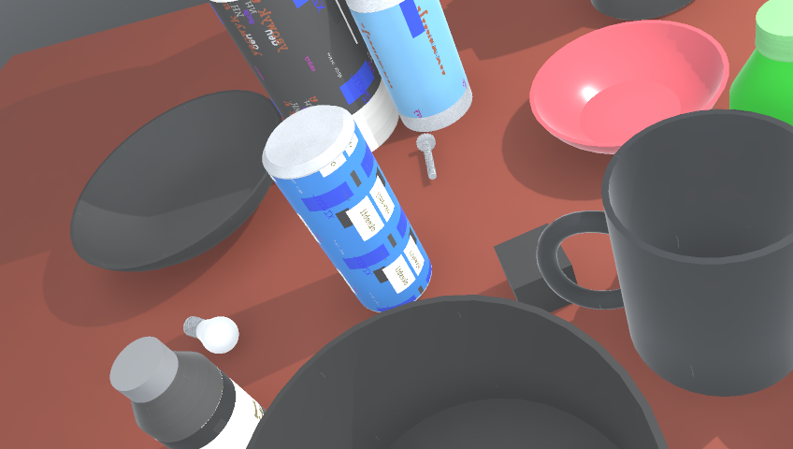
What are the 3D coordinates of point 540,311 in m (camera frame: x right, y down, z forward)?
(0.059, 0.035, 0.273)

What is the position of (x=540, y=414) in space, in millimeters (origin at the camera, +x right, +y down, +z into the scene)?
(74, 97, 340)

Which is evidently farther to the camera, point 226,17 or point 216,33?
point 216,33

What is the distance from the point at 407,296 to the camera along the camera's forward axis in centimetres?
41.0

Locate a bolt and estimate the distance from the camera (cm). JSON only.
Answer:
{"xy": [426, 147], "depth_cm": 49.7}

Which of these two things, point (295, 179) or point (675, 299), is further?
point (295, 179)

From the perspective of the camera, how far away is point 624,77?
0.474 m

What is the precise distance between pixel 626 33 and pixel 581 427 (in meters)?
0.283

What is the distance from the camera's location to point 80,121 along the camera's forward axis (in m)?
0.759

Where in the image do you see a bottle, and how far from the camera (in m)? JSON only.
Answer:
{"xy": [184, 398], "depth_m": 0.333}

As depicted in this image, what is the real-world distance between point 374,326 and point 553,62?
10.38 inches

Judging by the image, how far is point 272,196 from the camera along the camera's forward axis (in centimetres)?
54.2

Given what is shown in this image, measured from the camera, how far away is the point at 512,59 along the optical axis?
54.4cm

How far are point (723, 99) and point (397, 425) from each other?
0.296 metres

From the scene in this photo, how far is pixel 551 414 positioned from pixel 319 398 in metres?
0.119

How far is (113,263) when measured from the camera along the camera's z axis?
0.514 m

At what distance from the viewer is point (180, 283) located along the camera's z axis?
0.514 metres

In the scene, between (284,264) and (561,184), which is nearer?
(561,184)

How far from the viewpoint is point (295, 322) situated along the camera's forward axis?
0.446m
